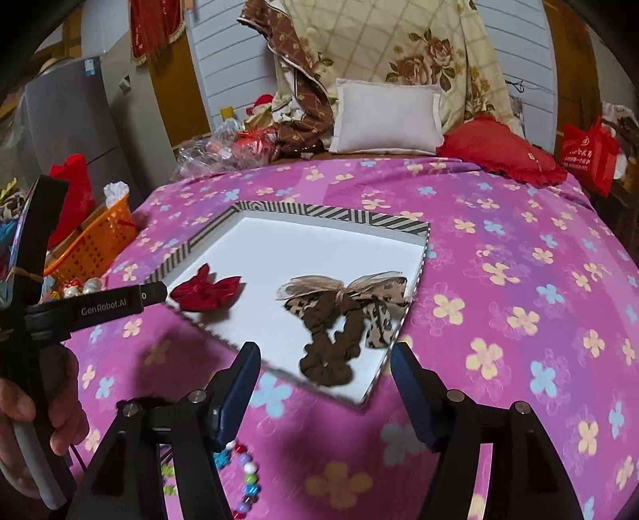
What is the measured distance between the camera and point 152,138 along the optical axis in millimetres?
1099

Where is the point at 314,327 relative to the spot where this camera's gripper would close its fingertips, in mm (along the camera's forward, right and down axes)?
(85, -7, 1)

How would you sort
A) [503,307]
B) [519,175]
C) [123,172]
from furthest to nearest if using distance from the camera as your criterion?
1. [123,172]
2. [519,175]
3. [503,307]

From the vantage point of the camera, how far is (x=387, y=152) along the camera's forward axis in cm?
73.4

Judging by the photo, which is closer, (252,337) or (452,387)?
(452,387)

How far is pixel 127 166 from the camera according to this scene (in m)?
0.972

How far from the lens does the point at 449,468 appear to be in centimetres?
4.4

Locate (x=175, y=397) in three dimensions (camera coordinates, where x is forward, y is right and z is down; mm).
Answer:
(199, -148, 114)

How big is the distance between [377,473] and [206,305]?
22.2cm

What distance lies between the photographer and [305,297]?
252 mm

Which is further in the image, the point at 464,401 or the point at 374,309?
the point at 374,309

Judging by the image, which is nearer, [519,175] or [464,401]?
[464,401]

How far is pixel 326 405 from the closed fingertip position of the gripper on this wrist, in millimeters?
80

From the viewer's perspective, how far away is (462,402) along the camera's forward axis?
0.069 m

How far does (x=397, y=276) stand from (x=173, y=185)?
34.89 inches

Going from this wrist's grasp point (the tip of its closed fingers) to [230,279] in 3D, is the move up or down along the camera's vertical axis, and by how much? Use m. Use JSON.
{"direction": "up", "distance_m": 0.042}

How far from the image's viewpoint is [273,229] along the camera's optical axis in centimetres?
38.3

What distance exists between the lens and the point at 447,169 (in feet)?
1.544

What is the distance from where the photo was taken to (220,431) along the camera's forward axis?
2.52 inches

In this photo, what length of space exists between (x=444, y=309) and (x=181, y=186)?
0.894 meters

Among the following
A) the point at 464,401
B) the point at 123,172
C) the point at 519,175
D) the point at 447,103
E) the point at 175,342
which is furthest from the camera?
the point at 123,172

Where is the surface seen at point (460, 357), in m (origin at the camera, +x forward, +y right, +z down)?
(0.188, 0.124, 0.065)

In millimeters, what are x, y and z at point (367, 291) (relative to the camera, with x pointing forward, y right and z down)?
(207, 39, 6)

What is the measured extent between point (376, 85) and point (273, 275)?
36.54 inches

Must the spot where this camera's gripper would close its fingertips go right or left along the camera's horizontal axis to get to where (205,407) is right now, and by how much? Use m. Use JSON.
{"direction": "left", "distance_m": 0.041}

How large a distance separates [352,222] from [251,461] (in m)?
0.303

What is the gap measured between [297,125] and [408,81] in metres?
0.505
